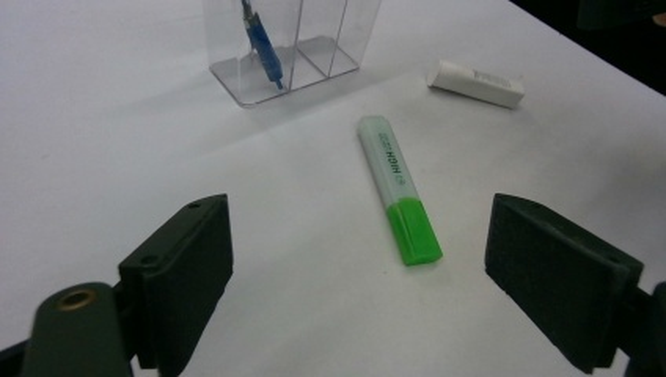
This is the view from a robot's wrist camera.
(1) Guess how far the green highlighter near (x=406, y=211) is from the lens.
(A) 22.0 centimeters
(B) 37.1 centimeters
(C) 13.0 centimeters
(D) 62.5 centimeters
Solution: A
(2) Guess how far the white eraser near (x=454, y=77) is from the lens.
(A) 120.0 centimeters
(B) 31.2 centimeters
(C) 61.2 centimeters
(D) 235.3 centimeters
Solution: B
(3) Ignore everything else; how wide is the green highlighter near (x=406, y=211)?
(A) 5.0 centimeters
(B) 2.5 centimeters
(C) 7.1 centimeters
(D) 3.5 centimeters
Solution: B
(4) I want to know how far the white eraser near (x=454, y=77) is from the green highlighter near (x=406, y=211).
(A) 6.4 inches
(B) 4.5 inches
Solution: A
